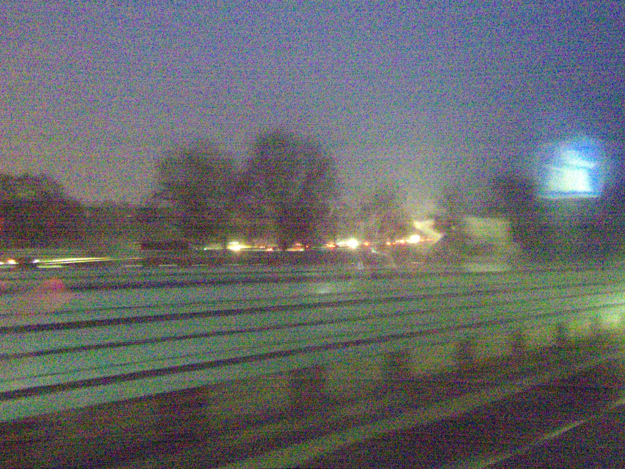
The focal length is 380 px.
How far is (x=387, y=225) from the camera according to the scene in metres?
61.6

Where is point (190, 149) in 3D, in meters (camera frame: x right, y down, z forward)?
(-9.03, -5.99, 28.06)

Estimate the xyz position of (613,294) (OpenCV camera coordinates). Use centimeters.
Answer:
(452, 86, 592)

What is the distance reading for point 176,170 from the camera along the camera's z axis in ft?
87.7

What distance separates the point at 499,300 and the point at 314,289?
7.90ft

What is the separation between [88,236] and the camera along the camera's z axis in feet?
45.4

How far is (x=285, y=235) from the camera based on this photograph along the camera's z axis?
1360 inches

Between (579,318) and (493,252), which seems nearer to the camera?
(493,252)

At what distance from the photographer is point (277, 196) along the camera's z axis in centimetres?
3454

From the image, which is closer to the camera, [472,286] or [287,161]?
[472,286]

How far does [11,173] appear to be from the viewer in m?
48.1

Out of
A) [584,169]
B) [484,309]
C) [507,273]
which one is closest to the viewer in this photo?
[484,309]

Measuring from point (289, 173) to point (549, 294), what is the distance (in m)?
28.6

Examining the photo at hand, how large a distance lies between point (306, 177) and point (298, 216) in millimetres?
4056

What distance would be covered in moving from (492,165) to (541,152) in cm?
337

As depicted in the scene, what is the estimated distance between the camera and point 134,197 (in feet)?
89.0

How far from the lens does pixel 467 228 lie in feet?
13.2

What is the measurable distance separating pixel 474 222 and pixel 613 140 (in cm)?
341

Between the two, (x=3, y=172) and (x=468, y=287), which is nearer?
(x=468, y=287)

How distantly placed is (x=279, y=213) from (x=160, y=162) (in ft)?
41.8

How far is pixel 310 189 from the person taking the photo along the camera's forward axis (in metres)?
33.0

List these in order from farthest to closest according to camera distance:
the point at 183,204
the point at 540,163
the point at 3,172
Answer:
the point at 3,172, the point at 183,204, the point at 540,163

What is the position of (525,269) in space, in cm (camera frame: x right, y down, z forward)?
(249, 40, 458)
